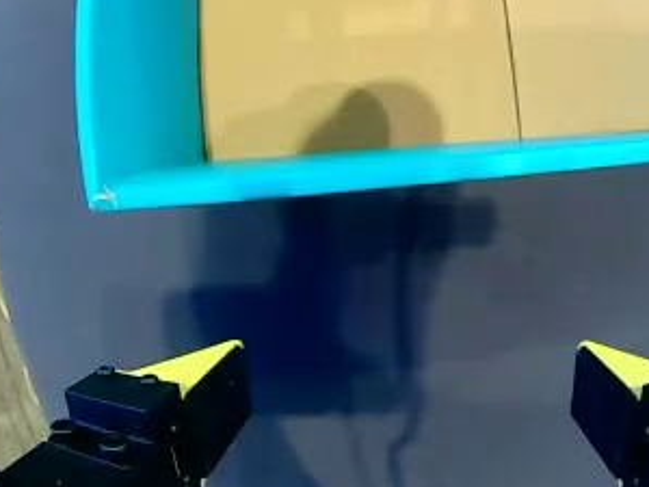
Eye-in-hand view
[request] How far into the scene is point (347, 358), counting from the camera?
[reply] I'd estimate 325 millimetres.
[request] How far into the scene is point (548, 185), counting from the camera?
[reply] I'd estimate 286 millimetres.
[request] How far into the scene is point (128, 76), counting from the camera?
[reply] I'd estimate 192 millimetres.
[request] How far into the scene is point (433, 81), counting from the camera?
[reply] I'd estimate 277 millimetres.
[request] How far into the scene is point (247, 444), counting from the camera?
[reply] I'd estimate 352 millimetres.
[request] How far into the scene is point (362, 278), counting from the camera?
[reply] I'd estimate 311 millimetres.
